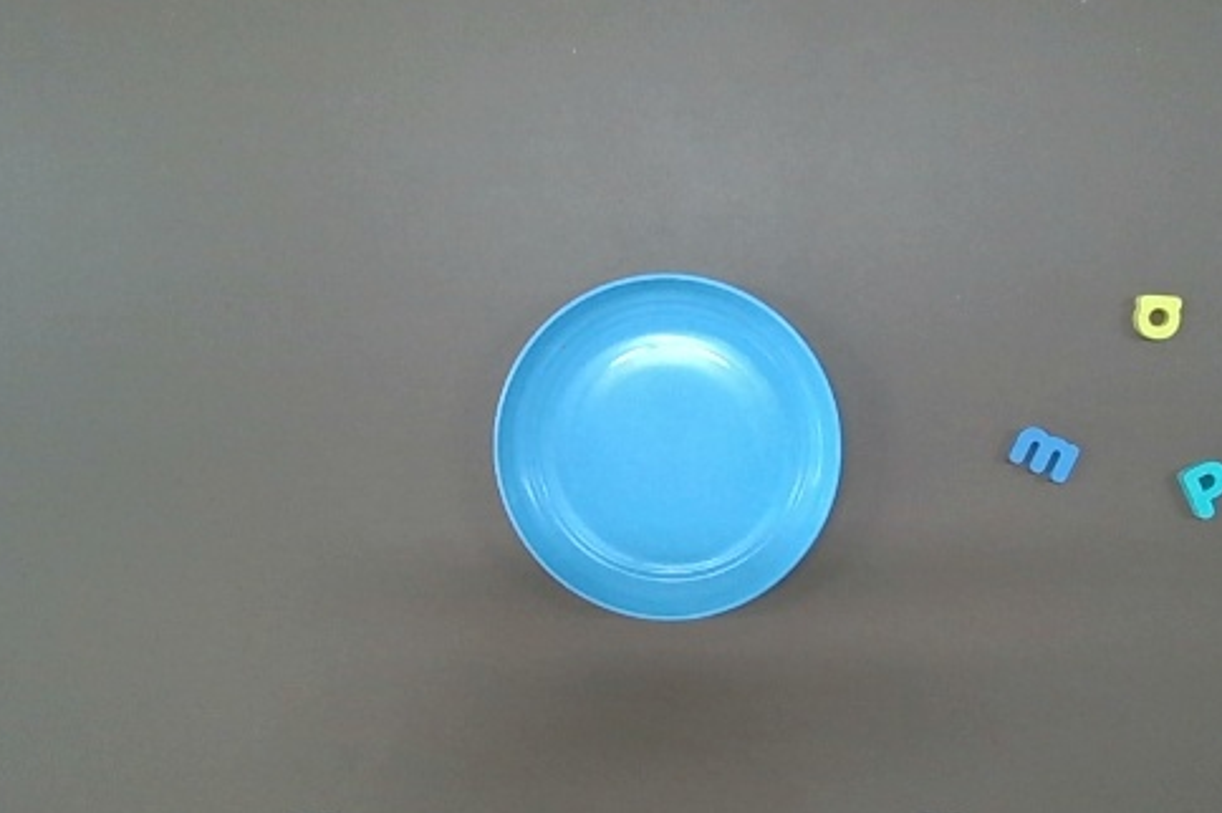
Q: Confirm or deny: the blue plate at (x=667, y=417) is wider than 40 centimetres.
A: no
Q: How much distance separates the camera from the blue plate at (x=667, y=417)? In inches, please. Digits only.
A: 22.5
